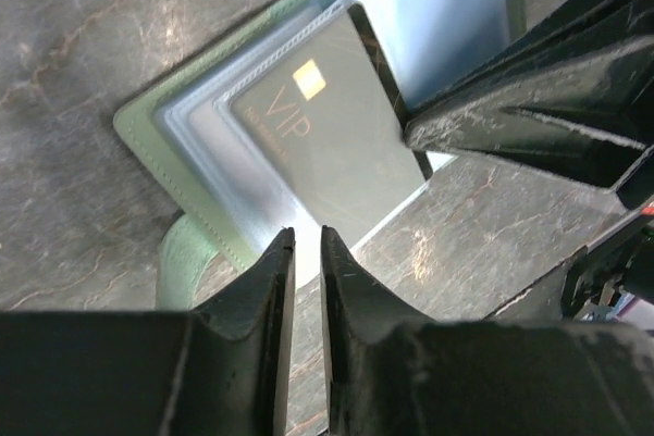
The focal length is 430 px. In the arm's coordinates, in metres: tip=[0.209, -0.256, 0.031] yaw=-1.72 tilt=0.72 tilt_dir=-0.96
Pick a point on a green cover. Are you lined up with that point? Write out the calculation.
Green cover: at (205, 233)
Going straight down, the gripper lands at: (288, 226)
Gap right in the image ~ -0.030 m
Gap up in the image ~ 0.003 m
Image right, in the arm's axes = (cos(yaw), sin(yaw)) = (cos(-1.72), sin(-1.72)) = (-0.149, -0.989)
Image up, in the arm's axes = (-sin(yaw), cos(yaw)) = (0.989, -0.149)
Move = gap right * image right + gap up * image up = -0.030 * (-0.149, -0.989) + 0.003 * (0.989, -0.149) = (0.007, 0.029) m
Goal = tip + move = (0.209, -0.256) + (0.007, 0.029) = (0.216, -0.227) m
Length of the move = sqrt(0.007**2 + 0.029**2) = 0.030 m
Lined up (within 0.02 m)? 0.030 >= 0.02, so no
